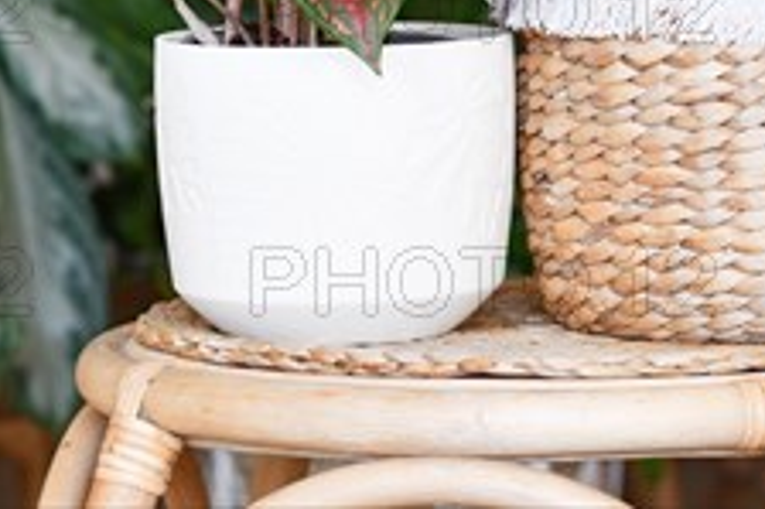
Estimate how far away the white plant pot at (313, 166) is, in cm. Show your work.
Opposite edges: (158, 186), (516, 186)
Actual size ≈ 13.2 cm
Size in the image = 516 - 158 = 358 px
Focal length ≈ 5660 px
Depth = focal length × actual size / size in the image = 5660 × 13.2 / 358 = 208.7 cm
